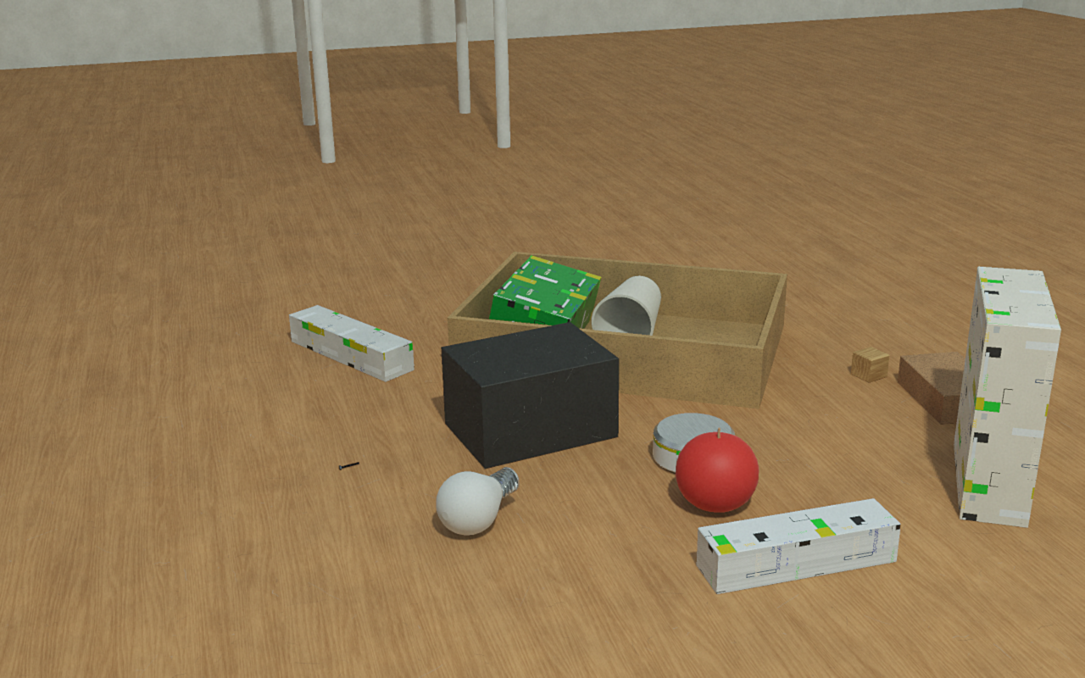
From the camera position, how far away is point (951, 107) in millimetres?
2852

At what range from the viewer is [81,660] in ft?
3.106

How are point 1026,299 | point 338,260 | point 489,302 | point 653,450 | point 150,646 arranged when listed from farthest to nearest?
1. point 338,260
2. point 489,302
3. point 653,450
4. point 1026,299
5. point 150,646

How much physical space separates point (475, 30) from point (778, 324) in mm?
2714

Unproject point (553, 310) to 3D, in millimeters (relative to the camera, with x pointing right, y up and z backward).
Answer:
(14, 35, -1450)

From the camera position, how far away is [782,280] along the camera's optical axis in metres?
1.526

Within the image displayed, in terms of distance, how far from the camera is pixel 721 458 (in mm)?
1103

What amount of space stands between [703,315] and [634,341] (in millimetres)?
262

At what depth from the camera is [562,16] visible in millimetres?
4016

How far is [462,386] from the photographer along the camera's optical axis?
124.5 cm

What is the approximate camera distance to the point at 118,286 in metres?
1.764

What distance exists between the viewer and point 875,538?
1.039 m

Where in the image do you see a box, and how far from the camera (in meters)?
[546, 295], 1.486 meters

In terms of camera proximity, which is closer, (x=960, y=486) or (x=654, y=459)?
(x=960, y=486)

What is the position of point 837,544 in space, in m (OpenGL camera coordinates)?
(0.259, -0.181, -1.030)

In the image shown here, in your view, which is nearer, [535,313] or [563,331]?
[563,331]

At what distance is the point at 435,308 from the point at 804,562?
77.7 cm

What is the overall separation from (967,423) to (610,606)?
404 mm
